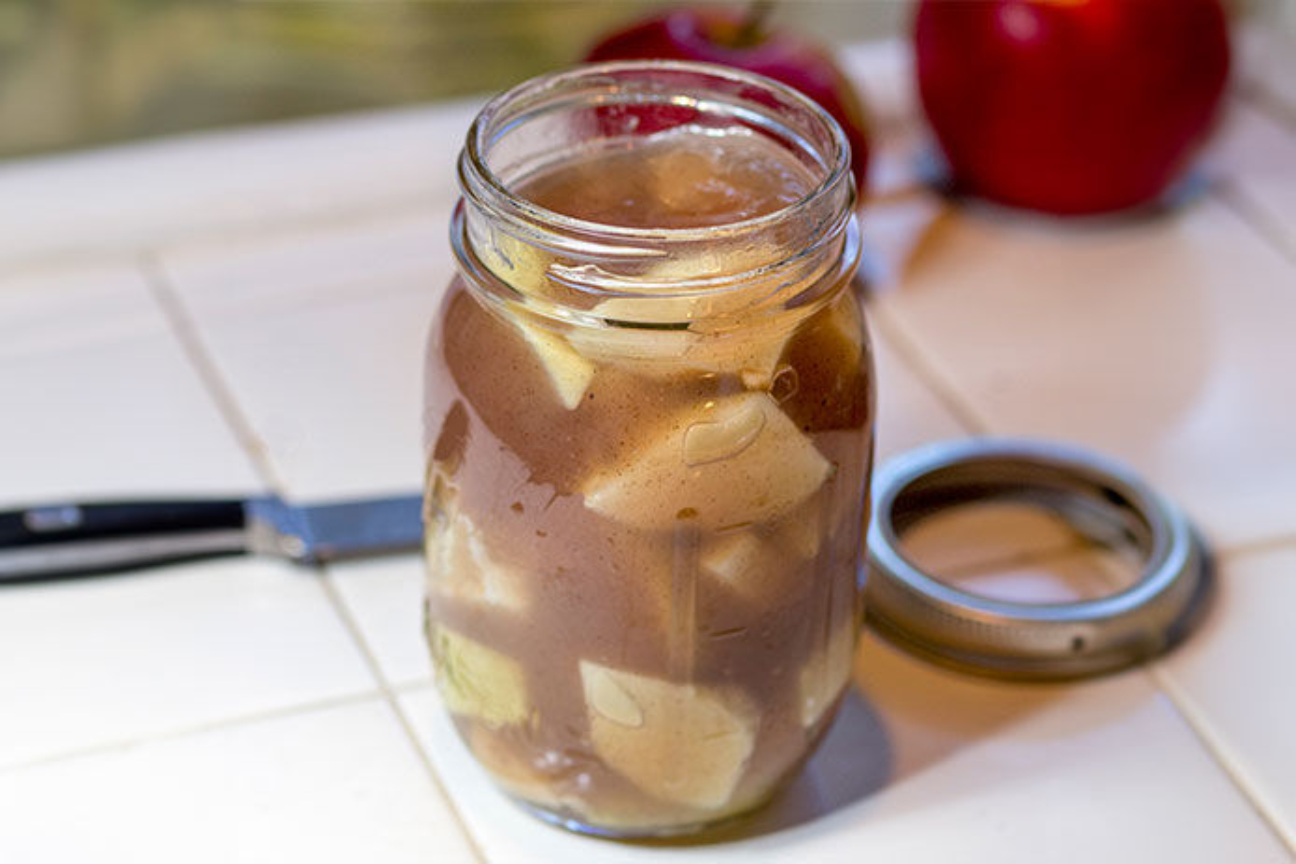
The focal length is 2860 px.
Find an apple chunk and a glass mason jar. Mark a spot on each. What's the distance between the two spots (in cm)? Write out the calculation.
Apple chunk: pixel (714, 469), depth ≈ 49.2 cm
Glass mason jar: pixel (648, 443), depth ≈ 49.0 cm
Difference across the image ≈ 1.2 cm
Depth difference = 49.2 − 49.0 = 0.2 cm
Straight-line distance = √(difference across the image² + depth difference²) = √(1.2² + 0.2²) = 1.2 cm
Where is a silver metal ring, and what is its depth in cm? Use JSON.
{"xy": [1033, 626], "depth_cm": 58.3}
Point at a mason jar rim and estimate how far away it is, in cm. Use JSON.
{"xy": [613, 232], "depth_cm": 48.0}
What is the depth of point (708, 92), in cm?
53.5
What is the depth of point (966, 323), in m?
0.72
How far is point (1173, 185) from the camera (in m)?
0.78
